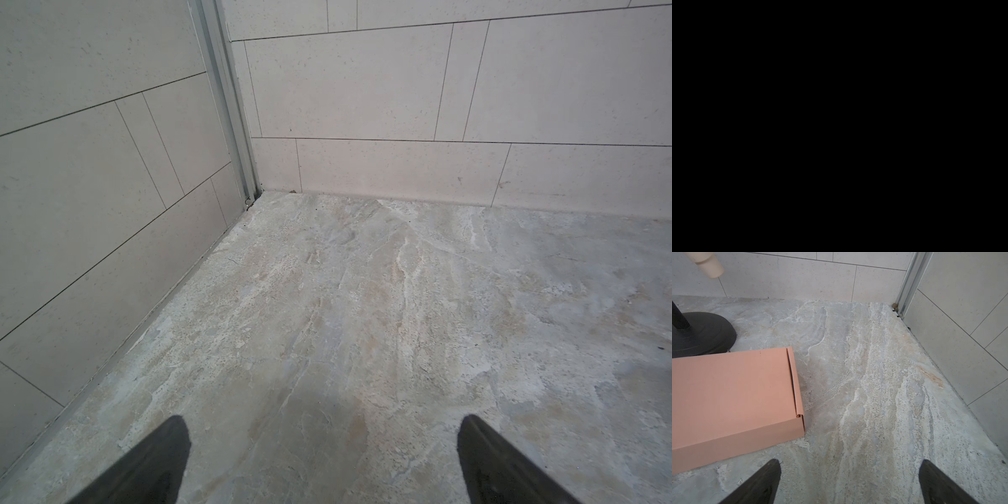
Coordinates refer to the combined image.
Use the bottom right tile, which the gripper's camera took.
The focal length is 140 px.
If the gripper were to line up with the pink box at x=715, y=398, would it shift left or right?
Left, as far as I can tell.
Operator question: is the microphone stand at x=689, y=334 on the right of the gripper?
no
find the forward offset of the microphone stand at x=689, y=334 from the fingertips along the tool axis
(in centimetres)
Something like 16.5 centimetres.
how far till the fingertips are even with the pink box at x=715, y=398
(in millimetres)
60 millimetres.
